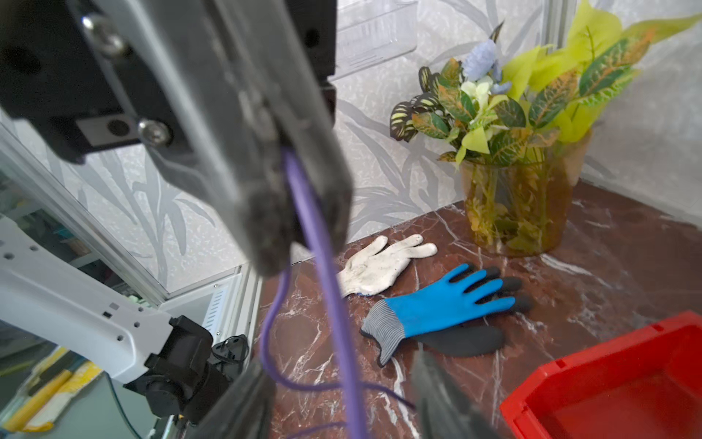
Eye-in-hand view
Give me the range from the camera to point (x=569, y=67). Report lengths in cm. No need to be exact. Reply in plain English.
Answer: It's roughly 33cm from the lens.
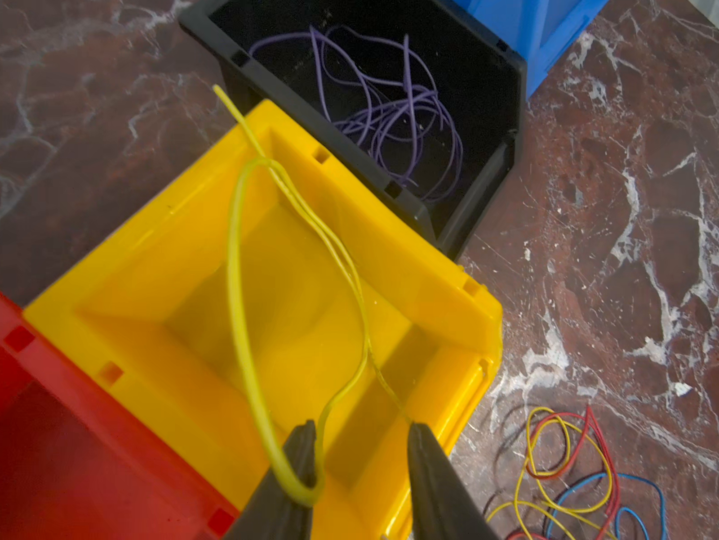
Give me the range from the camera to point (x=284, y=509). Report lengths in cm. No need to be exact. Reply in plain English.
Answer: It's roughly 6cm from the lens.
